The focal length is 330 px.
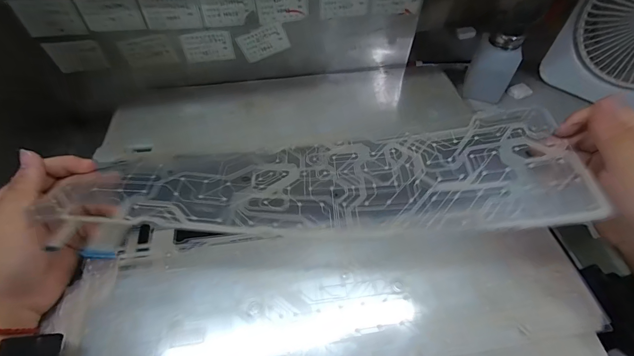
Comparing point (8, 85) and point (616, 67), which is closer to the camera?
point (8, 85)

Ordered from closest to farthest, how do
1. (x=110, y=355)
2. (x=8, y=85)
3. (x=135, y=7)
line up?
(x=110, y=355) → (x=135, y=7) → (x=8, y=85)

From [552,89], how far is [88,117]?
69.9cm

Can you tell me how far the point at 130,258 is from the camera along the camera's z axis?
301 millimetres

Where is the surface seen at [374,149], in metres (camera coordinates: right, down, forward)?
(0.056, -0.028, 0.319)

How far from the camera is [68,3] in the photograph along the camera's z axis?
34.4cm

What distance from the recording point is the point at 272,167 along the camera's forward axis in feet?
1.020

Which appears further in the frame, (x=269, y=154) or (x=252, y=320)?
(x=269, y=154)

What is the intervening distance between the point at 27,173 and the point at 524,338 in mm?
407

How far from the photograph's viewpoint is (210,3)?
366 millimetres

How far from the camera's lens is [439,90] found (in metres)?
0.436

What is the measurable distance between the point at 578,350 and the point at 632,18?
411 millimetres

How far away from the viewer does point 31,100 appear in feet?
1.369

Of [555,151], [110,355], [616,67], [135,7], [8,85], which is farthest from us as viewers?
[616,67]

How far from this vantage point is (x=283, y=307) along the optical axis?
0.914ft

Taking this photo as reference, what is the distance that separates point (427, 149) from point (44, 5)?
412mm

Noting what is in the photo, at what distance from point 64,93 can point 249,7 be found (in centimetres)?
28.5

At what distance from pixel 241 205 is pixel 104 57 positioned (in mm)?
291

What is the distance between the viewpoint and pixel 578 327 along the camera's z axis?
270 millimetres

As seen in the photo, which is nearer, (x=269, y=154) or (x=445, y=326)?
(x=445, y=326)

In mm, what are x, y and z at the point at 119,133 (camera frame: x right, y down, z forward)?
(-233, -53, 390)

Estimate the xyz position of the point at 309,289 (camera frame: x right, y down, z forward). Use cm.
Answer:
(-0.7, 9.6, 28.6)

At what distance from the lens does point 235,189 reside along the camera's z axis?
28.2cm
